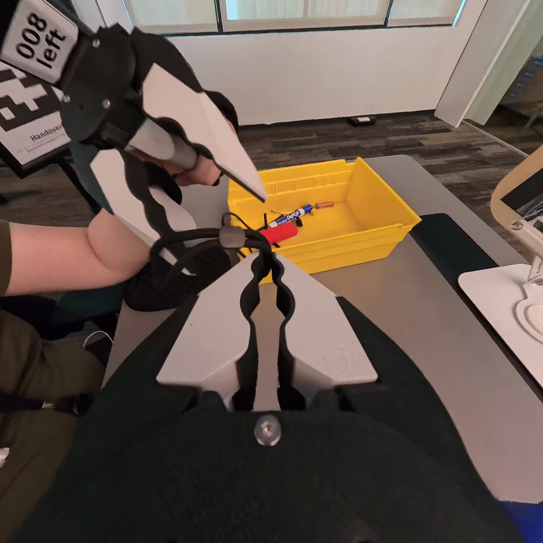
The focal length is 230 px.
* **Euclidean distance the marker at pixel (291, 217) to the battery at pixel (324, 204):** 9.7 centimeters
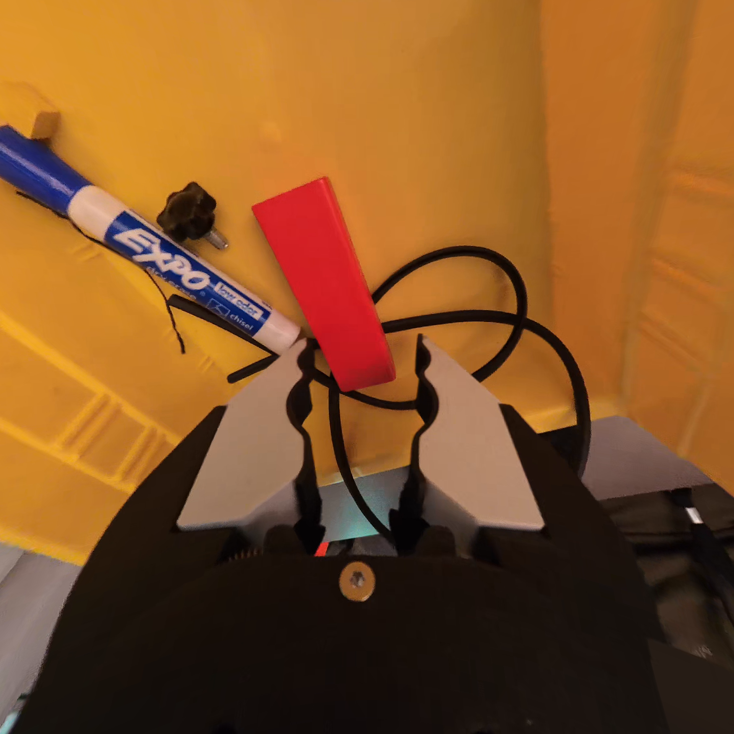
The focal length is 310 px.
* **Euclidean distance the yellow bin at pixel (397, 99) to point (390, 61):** 1.0 centimeters
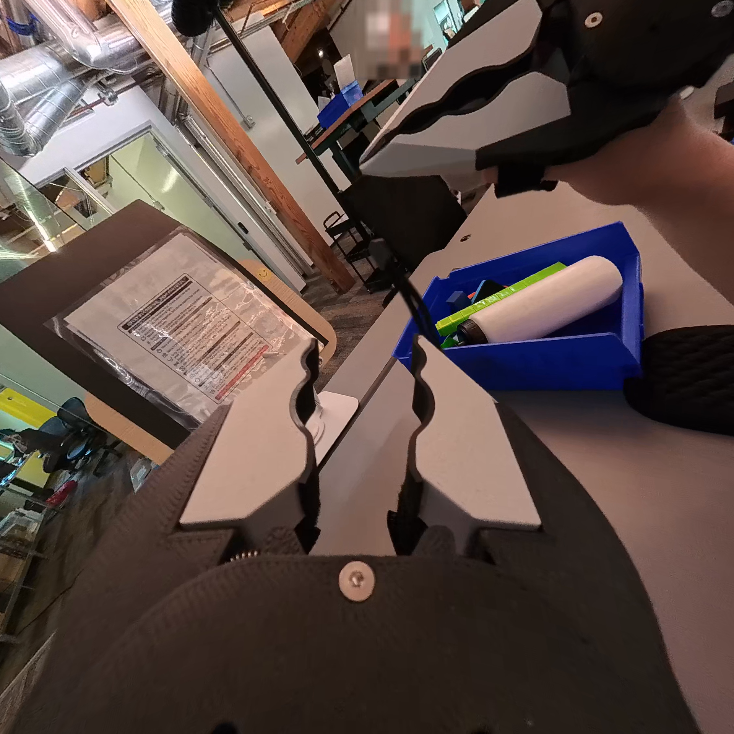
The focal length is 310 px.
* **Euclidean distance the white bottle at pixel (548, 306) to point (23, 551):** 487.0 centimeters
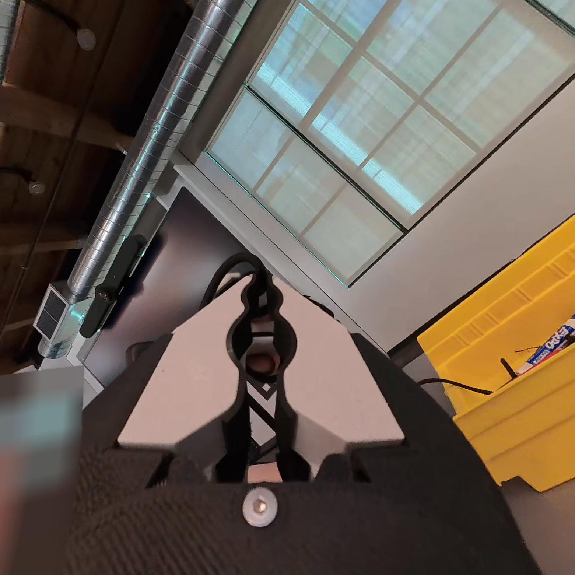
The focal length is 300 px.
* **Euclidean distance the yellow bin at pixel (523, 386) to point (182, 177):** 319.5 centimeters
